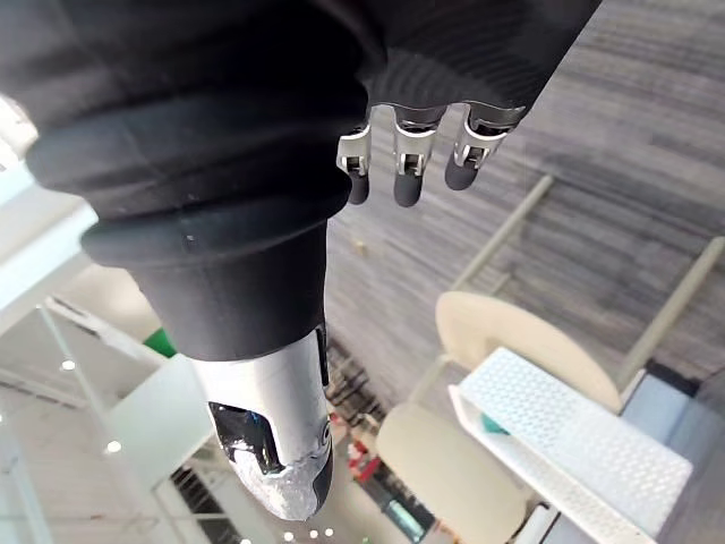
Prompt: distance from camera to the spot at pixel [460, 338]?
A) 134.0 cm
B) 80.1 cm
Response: B

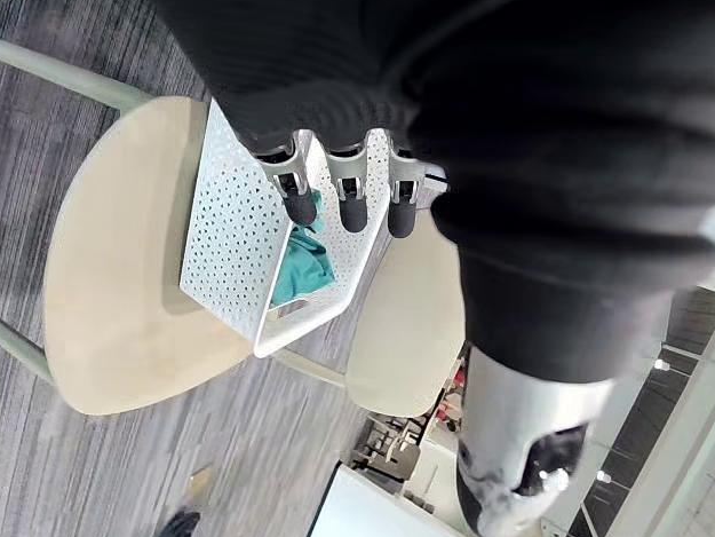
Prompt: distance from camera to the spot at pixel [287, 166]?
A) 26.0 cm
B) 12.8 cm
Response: B

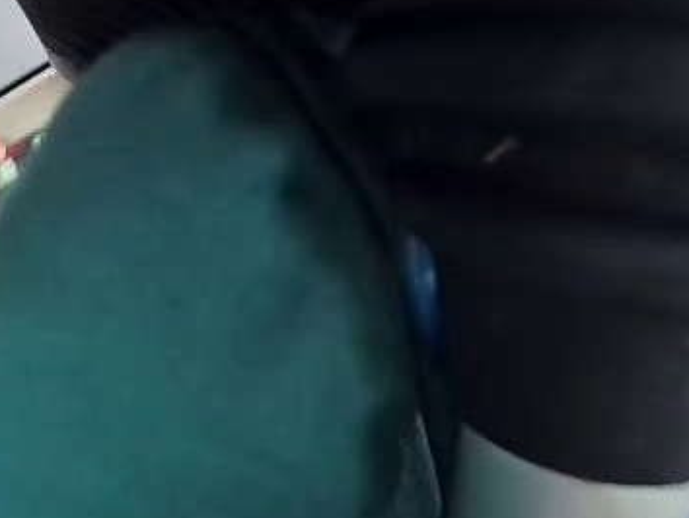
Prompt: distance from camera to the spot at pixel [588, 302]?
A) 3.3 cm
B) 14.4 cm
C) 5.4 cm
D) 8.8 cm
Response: C

